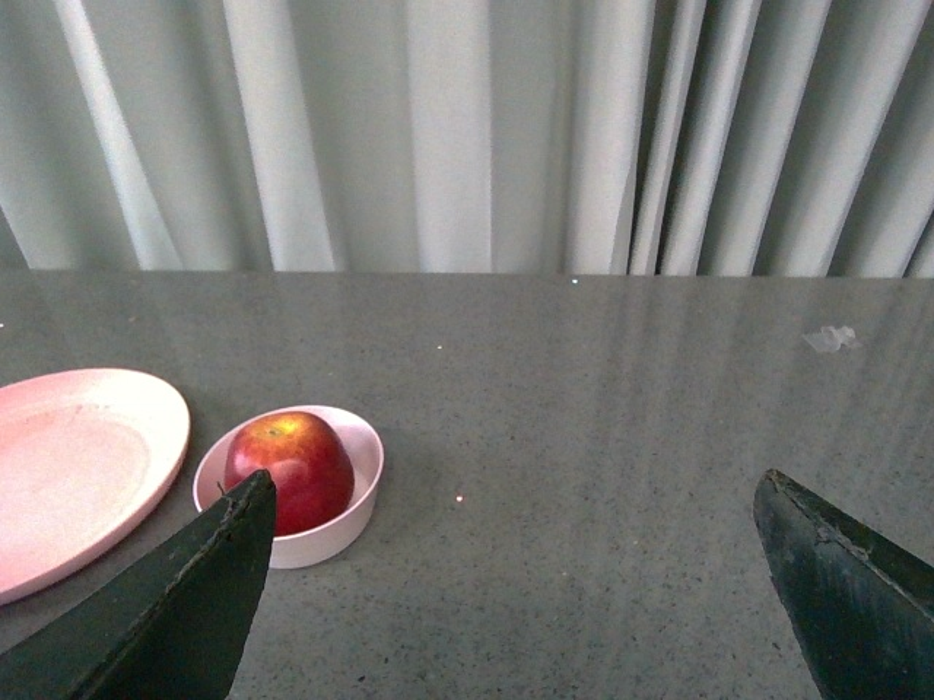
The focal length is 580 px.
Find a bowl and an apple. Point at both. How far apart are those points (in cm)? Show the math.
Bowl: at (307, 547), depth ~ 33.8 cm
Apple: at (294, 444), depth ~ 34.8 cm
Difference across the image ~ 6.0 cm
Depth difference = 34.8 - 33.8 = 1.0 cm
Distance = sqrt(difference across the image**2 + depth difference**2) = sqrt(6.0**2 + 1.0**2) = 6.1 cm
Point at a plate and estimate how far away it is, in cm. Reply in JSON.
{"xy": [92, 438], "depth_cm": 45.8}
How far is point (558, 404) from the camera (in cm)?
49.9
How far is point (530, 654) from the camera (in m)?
0.315
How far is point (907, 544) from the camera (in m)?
0.375
